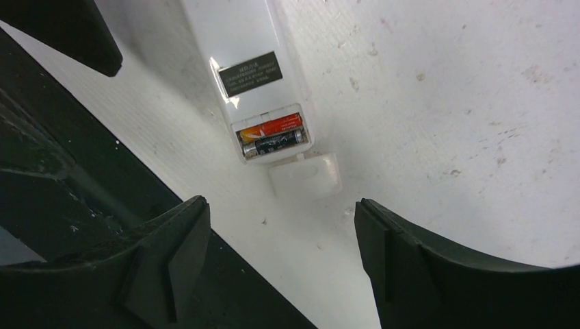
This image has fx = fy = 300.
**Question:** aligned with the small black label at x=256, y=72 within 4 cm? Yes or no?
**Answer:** yes

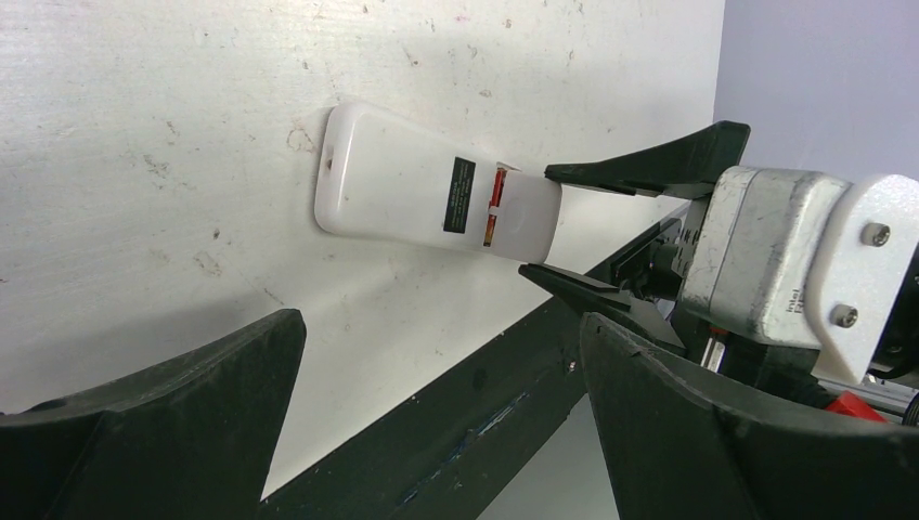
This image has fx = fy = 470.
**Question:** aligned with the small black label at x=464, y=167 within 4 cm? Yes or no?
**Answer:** yes

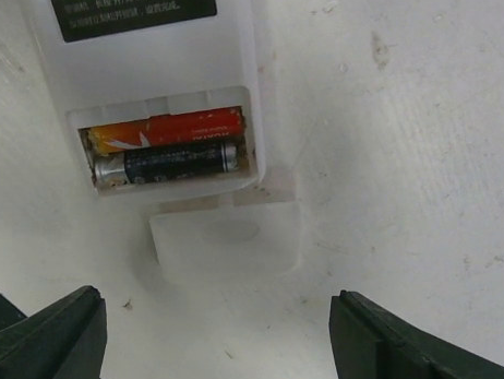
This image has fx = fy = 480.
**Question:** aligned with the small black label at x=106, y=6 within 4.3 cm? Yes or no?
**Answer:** no

